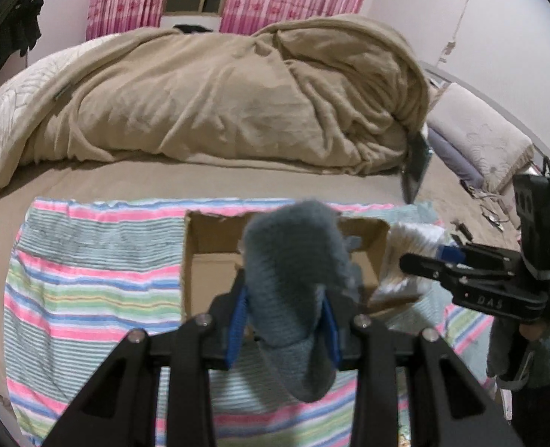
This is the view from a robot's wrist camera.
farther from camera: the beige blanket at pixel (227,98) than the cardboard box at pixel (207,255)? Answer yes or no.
Yes
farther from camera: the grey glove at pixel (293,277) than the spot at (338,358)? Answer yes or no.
Yes
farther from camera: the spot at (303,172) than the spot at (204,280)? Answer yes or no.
Yes
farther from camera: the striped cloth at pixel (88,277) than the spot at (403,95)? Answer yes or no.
No
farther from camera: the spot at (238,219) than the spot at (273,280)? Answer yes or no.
Yes
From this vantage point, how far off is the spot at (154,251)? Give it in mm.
249 millimetres
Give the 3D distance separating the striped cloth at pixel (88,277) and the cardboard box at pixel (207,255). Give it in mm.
156 millimetres
